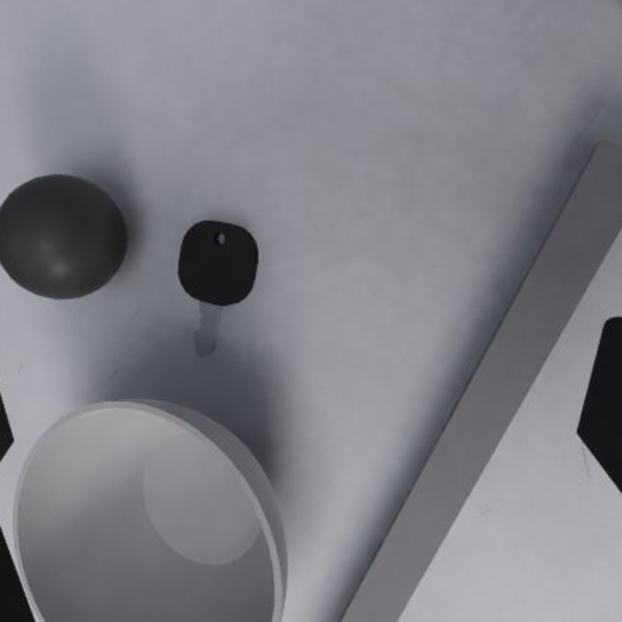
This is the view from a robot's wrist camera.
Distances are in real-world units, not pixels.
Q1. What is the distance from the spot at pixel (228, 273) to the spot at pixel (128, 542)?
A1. 9.8 centimetres

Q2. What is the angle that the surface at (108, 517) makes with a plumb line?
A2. 34 deg

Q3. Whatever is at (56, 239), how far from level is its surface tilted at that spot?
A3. 37 deg

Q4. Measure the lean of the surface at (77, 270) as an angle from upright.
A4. 29 deg

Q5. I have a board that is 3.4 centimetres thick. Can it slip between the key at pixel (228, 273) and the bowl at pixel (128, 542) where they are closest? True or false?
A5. False

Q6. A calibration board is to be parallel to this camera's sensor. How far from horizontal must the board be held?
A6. 19 deg

